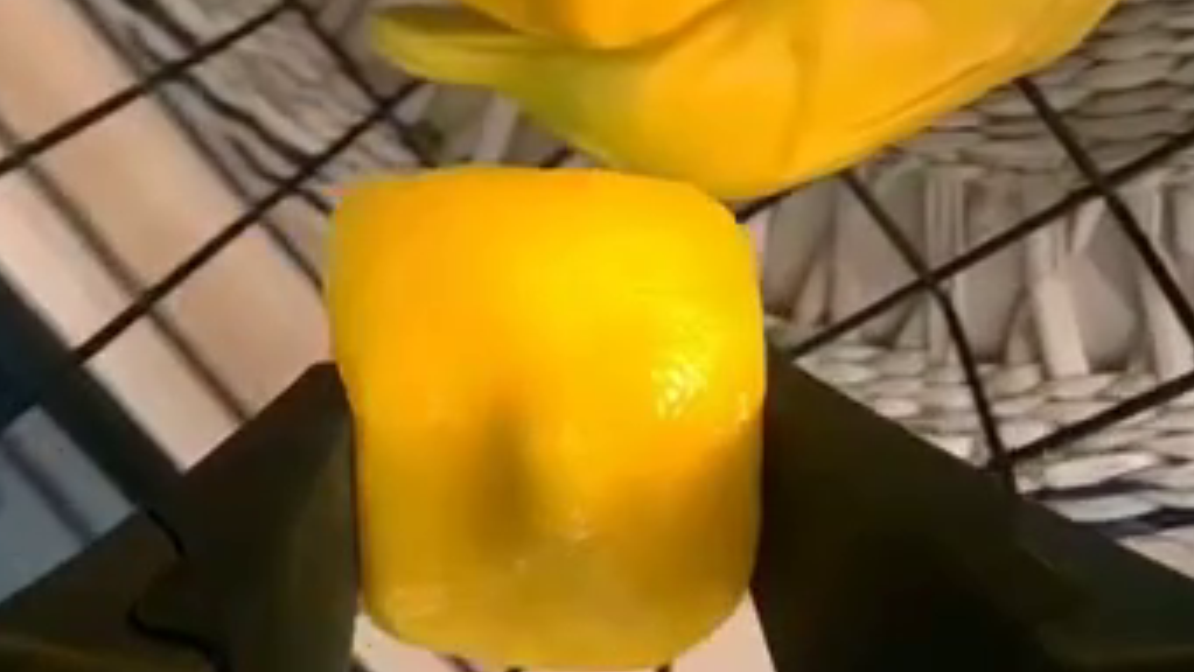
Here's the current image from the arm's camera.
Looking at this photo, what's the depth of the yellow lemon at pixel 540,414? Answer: 9 centimeters
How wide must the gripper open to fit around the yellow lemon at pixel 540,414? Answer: 3 centimeters
